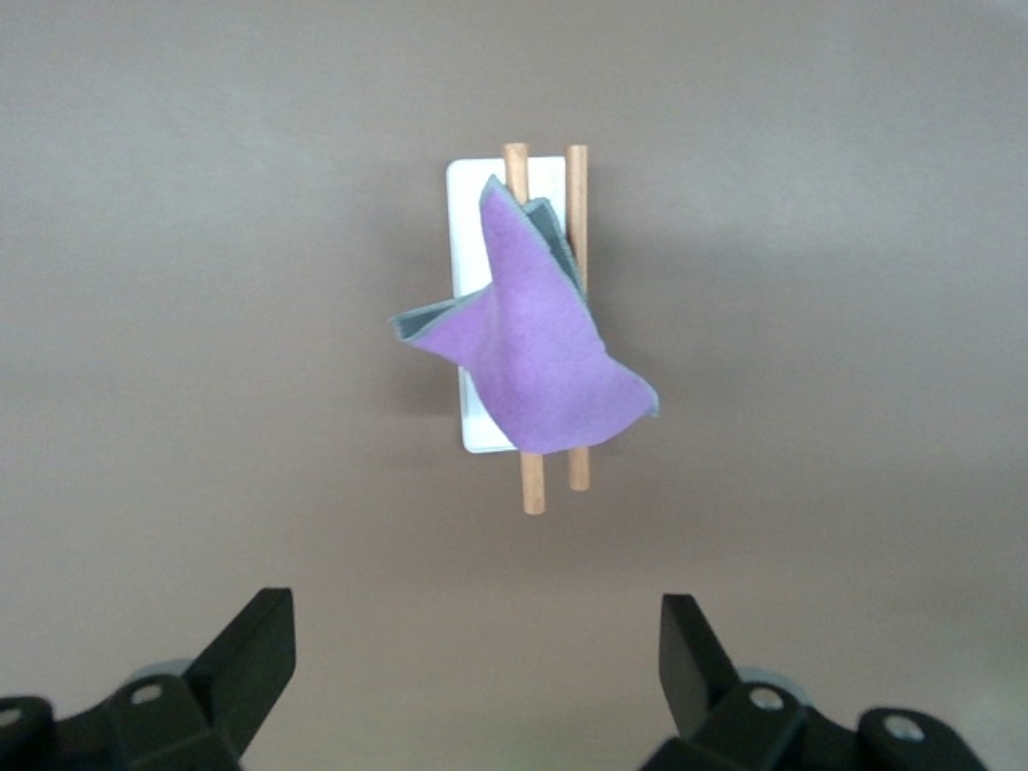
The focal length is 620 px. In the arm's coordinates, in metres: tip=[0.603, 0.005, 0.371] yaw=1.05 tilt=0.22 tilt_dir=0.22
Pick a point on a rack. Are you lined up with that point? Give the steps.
Rack: at (468, 431)
Going straight down, the gripper lands at: (441, 360)
Error right in the image ~ 0.020 m
Error up in the image ~ -0.063 m
Image right, in the arm's axes = (cos(yaw), sin(yaw)) = (cos(1.05), sin(1.05)) = (0.498, 0.867)
Image up, in the arm's axes = (-sin(yaw), cos(yaw)) = (-0.867, 0.498)
Move = error right * image right + error up * image up = 0.020 * (0.498, 0.867) + (-0.063) * (-0.867, 0.498) = (0.065, -0.014) m
Goal = tip + move = (0.603, 0.005) + (0.065, -0.014) = (0.668, -0.009) m
Distance to move = sqrt(0.065**2 + (-0.014)**2) = 0.066 m
Lined up (within 0.02 m)? 0.066 >= 0.02, so no
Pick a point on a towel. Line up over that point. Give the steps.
Towel: at (538, 344)
Going straight down, the gripper lands at: (441, 360)
Error right in the image ~ 0.059 m
Error up in the image ~ 0.033 m
Image right, in the arm's axes = (cos(yaw), sin(yaw)) = (cos(1.05), sin(1.05)) = (0.498, 0.867)
Image up, in the arm's axes = (-sin(yaw), cos(yaw)) = (-0.867, 0.498)
Move = error right * image right + error up * image up = 0.059 * (0.498, 0.867) + 0.033 * (-0.867, 0.498) = (0.001, 0.068) m
Goal = tip + move = (0.603, 0.005) + (0.001, 0.068) = (0.604, 0.073) m
Distance to move = sqrt(0.001**2 + 0.068**2) = 0.068 m
Lined up before moving (within 0.02 m)? 0.068 >= 0.02, so no
